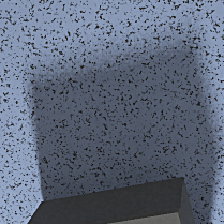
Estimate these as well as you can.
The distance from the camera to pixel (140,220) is 22 cm.
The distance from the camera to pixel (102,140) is 25 cm.
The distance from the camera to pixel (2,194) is 27 cm.
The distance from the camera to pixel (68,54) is 24 cm.
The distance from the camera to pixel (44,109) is 25 cm.
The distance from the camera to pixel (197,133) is 24 cm.
